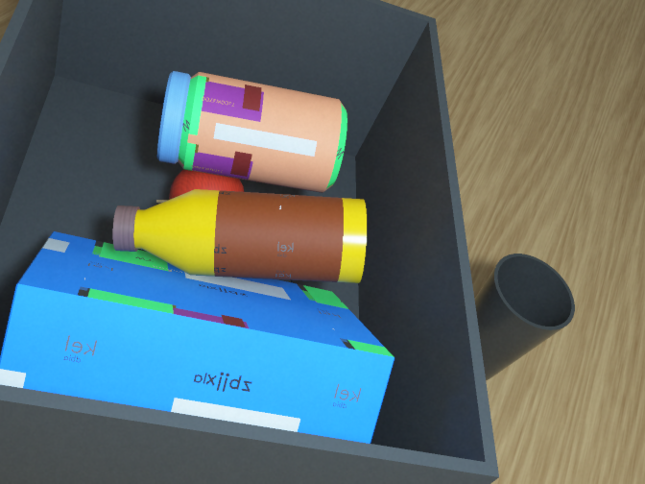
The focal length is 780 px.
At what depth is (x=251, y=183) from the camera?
69.7 centimetres

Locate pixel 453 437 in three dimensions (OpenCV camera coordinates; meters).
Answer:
(0.074, 0.111, 0.439)

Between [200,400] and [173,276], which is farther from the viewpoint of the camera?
[173,276]

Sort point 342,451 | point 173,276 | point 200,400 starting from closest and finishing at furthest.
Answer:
point 342,451 < point 200,400 < point 173,276

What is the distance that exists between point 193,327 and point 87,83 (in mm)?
367

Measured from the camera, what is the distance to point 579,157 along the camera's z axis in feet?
2.977

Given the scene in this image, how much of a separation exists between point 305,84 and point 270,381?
344mm

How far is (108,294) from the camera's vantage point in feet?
1.380

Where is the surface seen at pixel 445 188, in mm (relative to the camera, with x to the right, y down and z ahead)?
(85, -37, 531)

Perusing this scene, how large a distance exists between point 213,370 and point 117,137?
319mm

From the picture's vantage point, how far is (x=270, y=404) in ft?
1.431

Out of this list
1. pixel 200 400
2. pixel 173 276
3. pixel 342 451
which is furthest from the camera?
pixel 173 276

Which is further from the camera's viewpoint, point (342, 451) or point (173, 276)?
point (173, 276)

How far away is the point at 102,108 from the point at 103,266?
25.4 centimetres

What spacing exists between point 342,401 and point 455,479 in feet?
0.261

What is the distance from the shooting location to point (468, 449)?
419mm

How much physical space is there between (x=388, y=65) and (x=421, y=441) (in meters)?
0.344

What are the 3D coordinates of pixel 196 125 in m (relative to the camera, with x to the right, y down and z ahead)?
(-0.088, -0.081, 0.545)

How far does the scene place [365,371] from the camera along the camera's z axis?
17.52 inches

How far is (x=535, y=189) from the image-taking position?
0.841 metres

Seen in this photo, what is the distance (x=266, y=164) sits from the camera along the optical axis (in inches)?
22.17

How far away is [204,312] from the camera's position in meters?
0.435
